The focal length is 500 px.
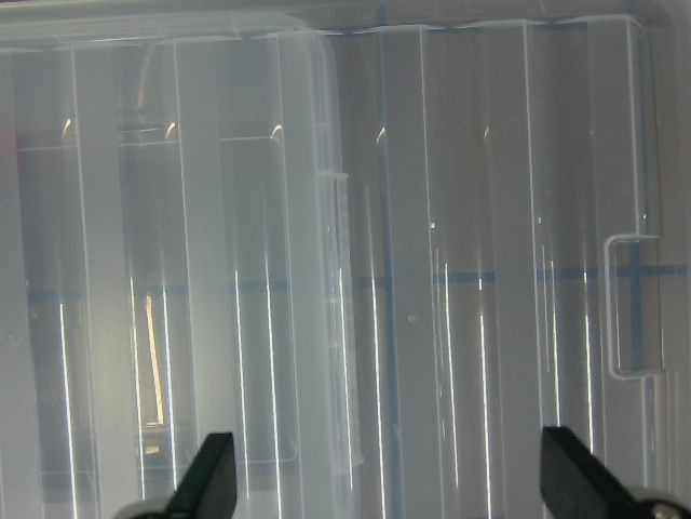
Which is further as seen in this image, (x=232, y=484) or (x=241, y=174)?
(x=241, y=174)

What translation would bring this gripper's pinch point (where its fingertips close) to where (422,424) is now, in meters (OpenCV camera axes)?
(0.061, 0.101, 0.325)

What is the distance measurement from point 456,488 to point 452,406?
8.1 centimetres

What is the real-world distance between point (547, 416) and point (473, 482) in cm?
9.7

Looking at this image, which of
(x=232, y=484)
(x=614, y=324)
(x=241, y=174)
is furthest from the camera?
(x=614, y=324)

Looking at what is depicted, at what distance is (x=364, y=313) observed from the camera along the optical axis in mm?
480

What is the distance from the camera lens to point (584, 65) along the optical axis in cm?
48.0

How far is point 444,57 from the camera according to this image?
0.476m

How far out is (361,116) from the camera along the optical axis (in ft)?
1.560

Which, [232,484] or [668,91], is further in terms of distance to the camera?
[668,91]

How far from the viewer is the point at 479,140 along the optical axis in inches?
18.88

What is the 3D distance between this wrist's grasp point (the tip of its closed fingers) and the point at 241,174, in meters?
0.344

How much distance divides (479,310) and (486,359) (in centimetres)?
4.8

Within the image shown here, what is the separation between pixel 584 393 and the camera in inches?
19.25

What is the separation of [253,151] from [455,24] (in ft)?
0.742

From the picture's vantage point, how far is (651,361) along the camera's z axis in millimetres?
490

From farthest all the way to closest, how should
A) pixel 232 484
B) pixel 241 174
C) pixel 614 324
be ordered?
pixel 614 324 > pixel 241 174 > pixel 232 484

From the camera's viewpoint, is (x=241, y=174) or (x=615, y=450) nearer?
(x=241, y=174)

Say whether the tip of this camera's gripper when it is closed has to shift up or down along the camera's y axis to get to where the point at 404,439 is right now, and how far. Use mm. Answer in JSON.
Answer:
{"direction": "down", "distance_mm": 116}

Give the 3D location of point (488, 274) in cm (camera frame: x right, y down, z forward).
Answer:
(13.5, 1.4, 48.3)

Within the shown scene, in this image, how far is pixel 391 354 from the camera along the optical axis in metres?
0.482

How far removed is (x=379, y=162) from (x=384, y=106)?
5.3 centimetres

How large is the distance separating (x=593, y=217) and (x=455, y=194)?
13.6 cm

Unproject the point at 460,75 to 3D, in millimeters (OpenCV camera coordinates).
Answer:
(107, -175, 477)

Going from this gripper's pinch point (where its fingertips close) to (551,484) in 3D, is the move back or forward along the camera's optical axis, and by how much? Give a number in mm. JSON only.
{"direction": "back", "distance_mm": 21}

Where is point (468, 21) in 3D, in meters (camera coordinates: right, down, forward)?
(0.114, -0.226, 0.475)

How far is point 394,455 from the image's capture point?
0.485m
